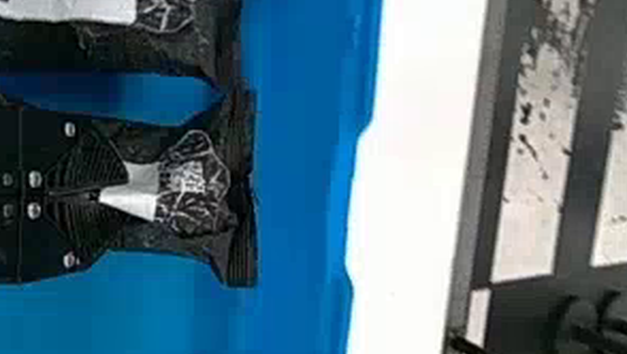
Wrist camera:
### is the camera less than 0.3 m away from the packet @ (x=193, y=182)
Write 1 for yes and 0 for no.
1

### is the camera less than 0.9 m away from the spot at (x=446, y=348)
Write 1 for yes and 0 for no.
0

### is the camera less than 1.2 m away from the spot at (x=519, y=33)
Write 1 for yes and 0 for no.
0

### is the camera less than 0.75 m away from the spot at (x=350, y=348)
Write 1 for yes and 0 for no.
1

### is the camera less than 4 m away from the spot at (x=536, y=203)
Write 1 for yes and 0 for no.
1

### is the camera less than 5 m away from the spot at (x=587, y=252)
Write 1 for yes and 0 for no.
1

